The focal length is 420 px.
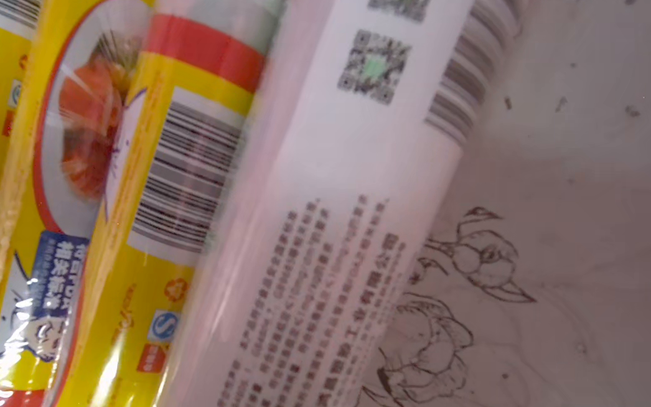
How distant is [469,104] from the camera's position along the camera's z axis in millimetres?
91

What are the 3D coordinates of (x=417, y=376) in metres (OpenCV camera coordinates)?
(0.025, 0.045, 0.122)

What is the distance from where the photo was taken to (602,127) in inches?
4.70

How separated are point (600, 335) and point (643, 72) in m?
0.06

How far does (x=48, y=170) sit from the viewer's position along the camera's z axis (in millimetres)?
112

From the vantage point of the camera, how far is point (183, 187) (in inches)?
4.08

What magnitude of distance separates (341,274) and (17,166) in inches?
4.00

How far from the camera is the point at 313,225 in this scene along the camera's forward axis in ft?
0.27

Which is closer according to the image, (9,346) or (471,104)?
(471,104)

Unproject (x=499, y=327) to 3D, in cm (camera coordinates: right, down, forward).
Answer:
(4.3, 3.1, 12.0)

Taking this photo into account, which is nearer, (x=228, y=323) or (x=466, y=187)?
(x=228, y=323)

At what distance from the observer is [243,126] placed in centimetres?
10.9

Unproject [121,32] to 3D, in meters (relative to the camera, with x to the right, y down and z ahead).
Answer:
(-0.059, -0.046, 0.115)

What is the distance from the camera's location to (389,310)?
0.310 ft

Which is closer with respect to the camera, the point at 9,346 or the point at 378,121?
the point at 378,121

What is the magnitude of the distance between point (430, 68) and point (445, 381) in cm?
7.8

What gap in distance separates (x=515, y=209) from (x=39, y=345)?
14.4 centimetres

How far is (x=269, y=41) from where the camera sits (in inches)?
4.27

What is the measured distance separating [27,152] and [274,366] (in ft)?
0.31

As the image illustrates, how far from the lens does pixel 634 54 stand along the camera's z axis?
119mm

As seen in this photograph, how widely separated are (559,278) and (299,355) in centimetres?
7.0
